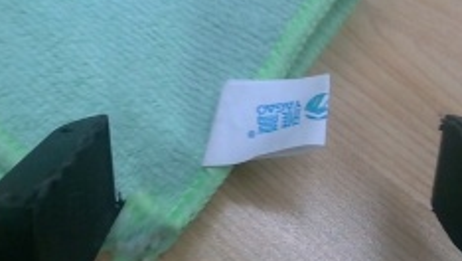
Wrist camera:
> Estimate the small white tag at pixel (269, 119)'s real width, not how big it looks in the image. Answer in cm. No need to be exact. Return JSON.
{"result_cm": 2}
